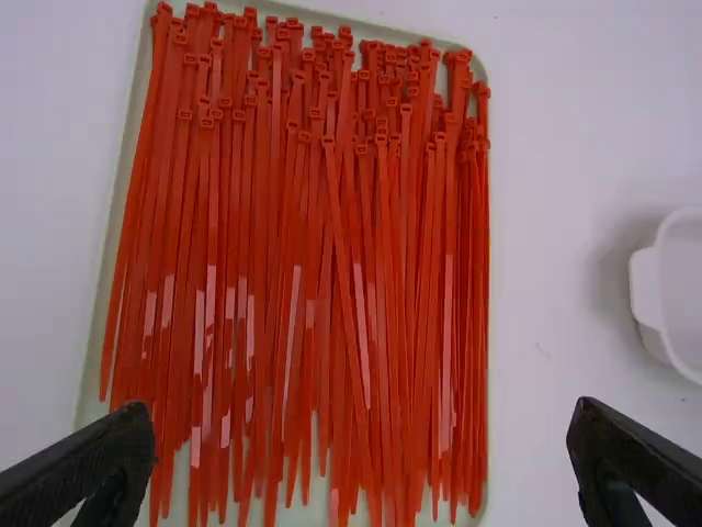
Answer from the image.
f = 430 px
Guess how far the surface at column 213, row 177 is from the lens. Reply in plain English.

The depth is 0.282 meters.

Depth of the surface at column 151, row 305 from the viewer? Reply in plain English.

About 0.262 meters.

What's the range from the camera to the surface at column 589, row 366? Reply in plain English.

That's 0.342 meters.

